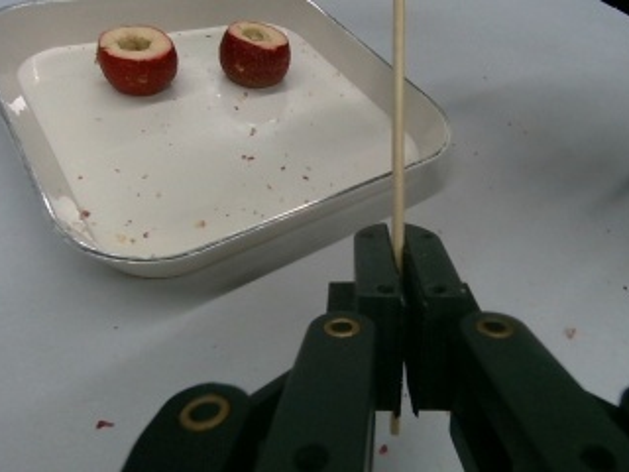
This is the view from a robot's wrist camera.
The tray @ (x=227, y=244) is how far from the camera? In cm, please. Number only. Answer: 12.5
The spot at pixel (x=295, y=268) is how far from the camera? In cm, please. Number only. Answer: 14.3
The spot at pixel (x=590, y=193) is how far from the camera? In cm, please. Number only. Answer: 19.2
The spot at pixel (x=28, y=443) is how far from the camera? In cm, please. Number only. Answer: 10.3
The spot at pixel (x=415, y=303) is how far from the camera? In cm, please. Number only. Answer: 7.7
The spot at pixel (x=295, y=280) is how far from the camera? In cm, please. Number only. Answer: 14.0
